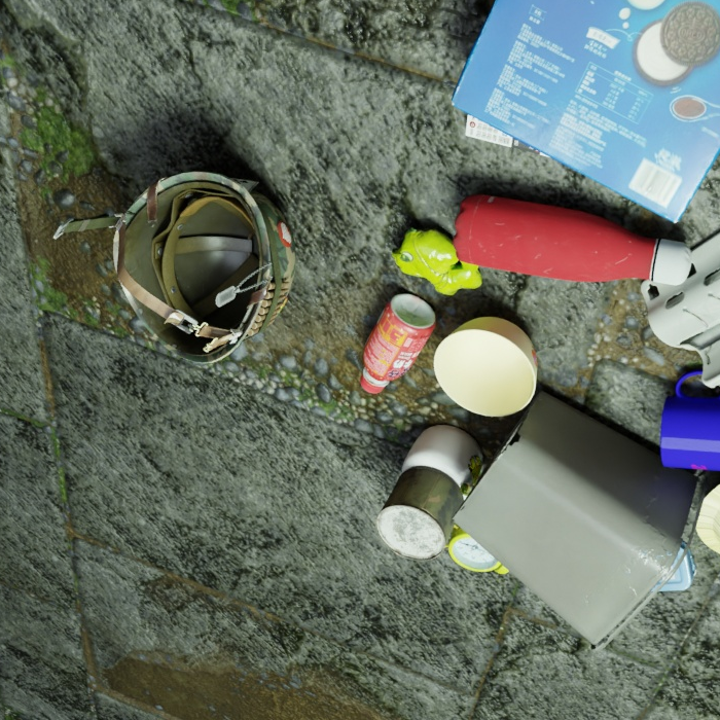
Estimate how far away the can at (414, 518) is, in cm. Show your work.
Opposite edges: (440, 471), (399, 554)
Actual size across the view ≈ 11.4 cm
Size in pixels = √((440 - 399)² + (554 - 471)²) = 93 px
Focal length ≈ 940 px
Depth = focal length · actual size / size in pixels = 940 · 11.4 / 93 = 115.2 cm
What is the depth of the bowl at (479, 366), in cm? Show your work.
Opposite edges: (433, 366), (537, 366)
Actual size across the view ≈ 11.8 cm
Size in pixels = 537 - 433 = 104 px
Depth = focal length · actual size / size in pixels = 940 · 11.8 / 104 = 106.7 cm
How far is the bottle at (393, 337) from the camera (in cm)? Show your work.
Opposite edges: (420, 298), (366, 392)
Actual size across the view ≈ 12.9 cm
Size in pixels = √((420 - 366)² + (392 - 298)²) = 108 px
Depth = focal length · actual size / size in pixels = 940 · 12.9 / 108 = 112.3 cm
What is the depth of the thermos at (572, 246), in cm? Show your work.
Opposite edges: (455, 226), (692, 265)
Actual size across the view ≈ 24.4 cm
Size in pixels = √((692 - 455)² + (265 - 226)²) = 240 px
Depth = focal length · actual size / size in pixels = 940 · 24.4 / 240 = 95.6 cm
